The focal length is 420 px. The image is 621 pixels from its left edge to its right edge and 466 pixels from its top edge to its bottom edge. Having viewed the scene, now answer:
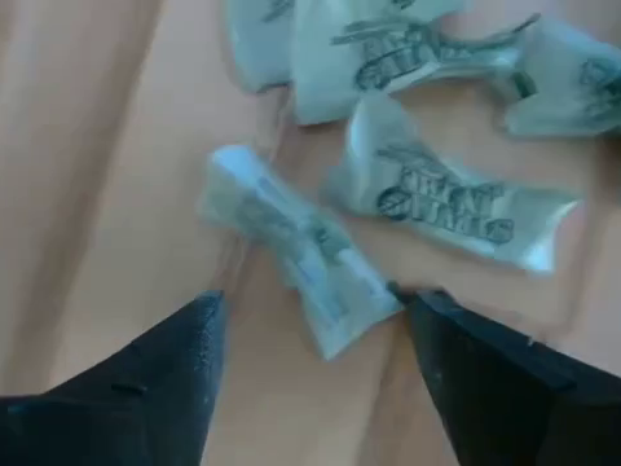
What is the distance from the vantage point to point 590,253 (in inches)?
4.24

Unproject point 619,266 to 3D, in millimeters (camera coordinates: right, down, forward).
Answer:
(76, 8, 107)

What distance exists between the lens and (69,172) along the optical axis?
111mm

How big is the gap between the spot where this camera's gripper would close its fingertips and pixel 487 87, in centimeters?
7.0

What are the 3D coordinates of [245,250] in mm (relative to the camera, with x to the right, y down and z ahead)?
(-17, 5, 108)

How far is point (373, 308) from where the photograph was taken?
10.3cm

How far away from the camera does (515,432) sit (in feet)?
0.224

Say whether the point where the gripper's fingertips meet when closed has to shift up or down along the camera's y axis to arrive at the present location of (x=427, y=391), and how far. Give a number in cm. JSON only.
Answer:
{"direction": "down", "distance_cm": 2.1}

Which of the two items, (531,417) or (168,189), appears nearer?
(531,417)

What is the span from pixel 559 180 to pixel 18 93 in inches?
5.79

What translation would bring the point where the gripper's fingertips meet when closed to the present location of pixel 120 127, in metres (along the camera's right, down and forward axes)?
(-0.055, -0.048, 0.001)

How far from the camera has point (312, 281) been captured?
0.334 feet

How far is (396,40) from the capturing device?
0.104m

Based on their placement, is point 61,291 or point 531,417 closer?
point 531,417

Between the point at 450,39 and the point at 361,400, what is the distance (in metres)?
0.093

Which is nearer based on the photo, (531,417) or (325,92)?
(531,417)

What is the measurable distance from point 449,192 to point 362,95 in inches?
1.24

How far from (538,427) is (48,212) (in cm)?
12.1

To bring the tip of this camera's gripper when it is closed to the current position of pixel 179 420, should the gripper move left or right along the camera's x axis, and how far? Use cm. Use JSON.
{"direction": "left", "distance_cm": 2.6}

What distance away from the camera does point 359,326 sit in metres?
0.103

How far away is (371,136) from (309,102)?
0.018m

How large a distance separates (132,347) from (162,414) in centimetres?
1.4

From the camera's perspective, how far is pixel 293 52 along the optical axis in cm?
10.7

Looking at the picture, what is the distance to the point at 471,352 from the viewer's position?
0.080 m

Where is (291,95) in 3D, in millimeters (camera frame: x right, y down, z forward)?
(-5, -36, 109)
